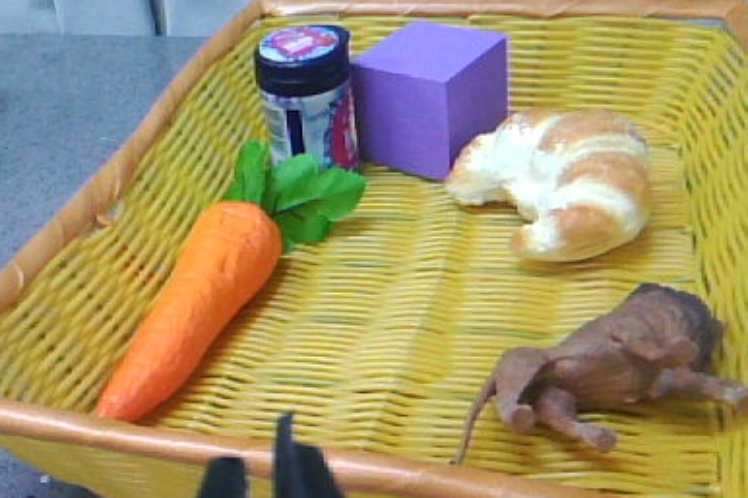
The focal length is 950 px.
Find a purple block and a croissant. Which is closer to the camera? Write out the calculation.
Purple block: at (431, 84), depth ≈ 47.9 cm
Croissant: at (572, 169), depth ≈ 43.2 cm
Compare the depths: 43.2 < 47.9
Answer: croissant
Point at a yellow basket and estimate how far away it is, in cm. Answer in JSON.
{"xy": [374, 336], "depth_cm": 40.6}
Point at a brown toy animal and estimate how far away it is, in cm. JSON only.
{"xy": [650, 349], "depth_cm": 33.2}
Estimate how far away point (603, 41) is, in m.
0.543
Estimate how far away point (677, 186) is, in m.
0.483
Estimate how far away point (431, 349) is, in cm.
39.5
